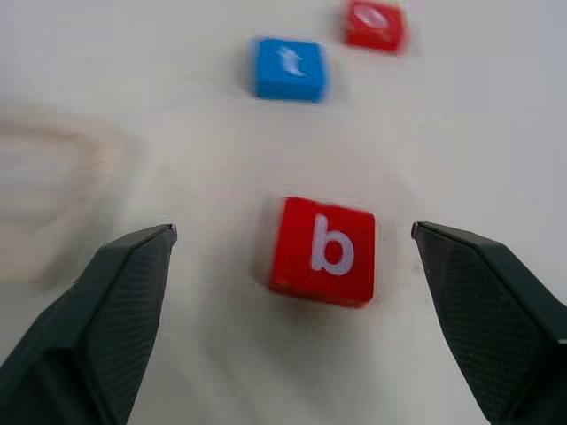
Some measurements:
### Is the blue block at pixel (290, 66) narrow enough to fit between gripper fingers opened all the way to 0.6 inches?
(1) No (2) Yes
(1)

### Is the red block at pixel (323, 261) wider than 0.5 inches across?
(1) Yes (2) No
(1)

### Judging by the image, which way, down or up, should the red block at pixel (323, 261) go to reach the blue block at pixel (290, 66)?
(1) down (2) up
(2)

